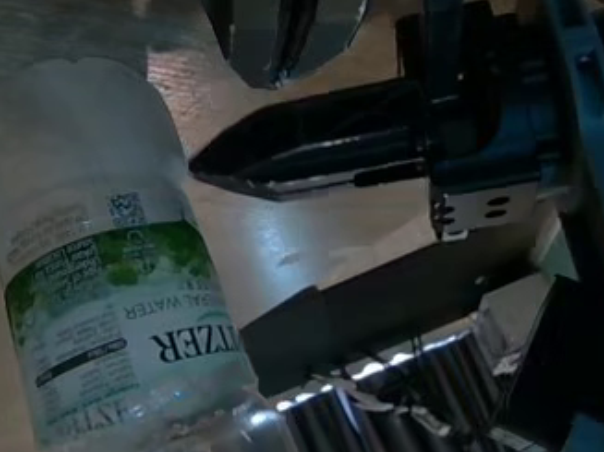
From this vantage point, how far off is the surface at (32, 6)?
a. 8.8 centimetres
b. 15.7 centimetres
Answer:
b
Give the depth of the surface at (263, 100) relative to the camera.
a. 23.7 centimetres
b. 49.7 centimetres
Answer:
a
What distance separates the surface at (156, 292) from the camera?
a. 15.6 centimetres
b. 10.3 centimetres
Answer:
a
